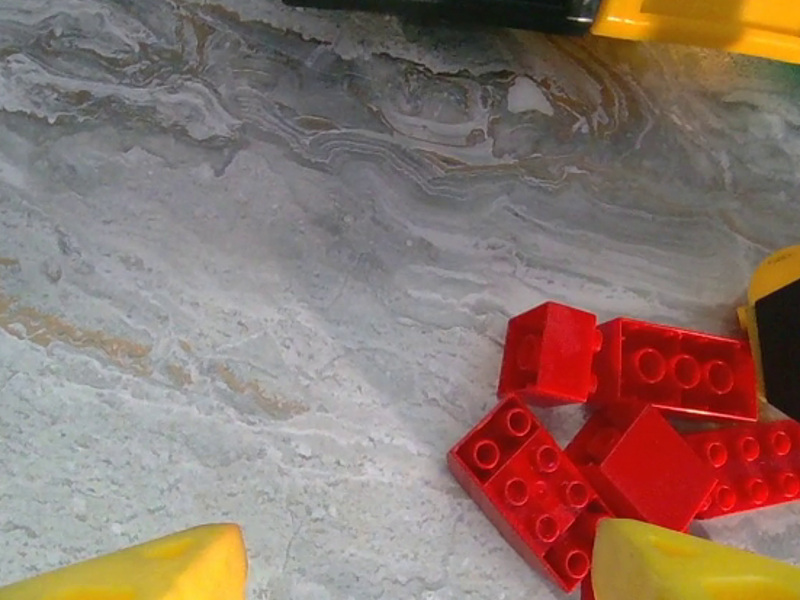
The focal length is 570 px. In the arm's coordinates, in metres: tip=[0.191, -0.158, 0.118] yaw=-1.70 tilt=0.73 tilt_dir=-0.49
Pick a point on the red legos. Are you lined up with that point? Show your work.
Red legos: at (620, 455)
Spot straight below the gripper: (322, 512)
Error right in the image ≈ 0.094 m
Error up in the image ≈ 0.018 m
Image right, in the arm's axes = (cos(yaw), sin(yaw)) = (cos(-1.70), sin(-1.70)) = (-0.129, -0.992)
Image up, in the arm's axes = (-sin(yaw), cos(yaw)) = (0.992, -0.129)
Move = error right * image right + error up * image up = 0.094 * (-0.129, -0.992) + 0.018 * (0.992, -0.129) = (0.006, -0.096) m
Target = tip + move = (0.191, -0.158) + (0.006, -0.096) = (0.197, -0.254) m
Distance to move = sqrt(0.006^2 + (-0.096)^2) = 0.096 m
Lined up (within 0.02 m)? 0.096 >= 0.02, so no
